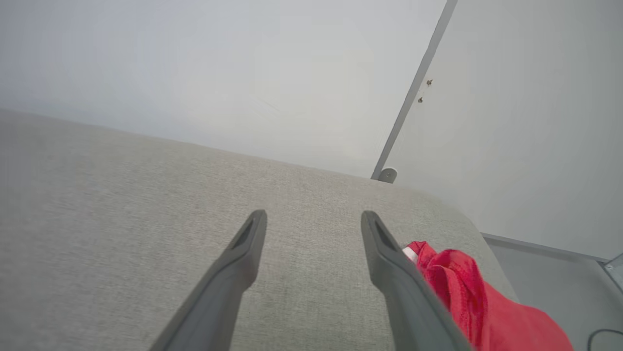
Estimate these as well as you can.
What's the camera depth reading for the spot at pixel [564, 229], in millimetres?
751 millimeters
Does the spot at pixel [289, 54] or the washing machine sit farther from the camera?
I can't find the washing machine in this picture.
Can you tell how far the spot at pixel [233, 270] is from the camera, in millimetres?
77 millimeters
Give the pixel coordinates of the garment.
[462, 287]
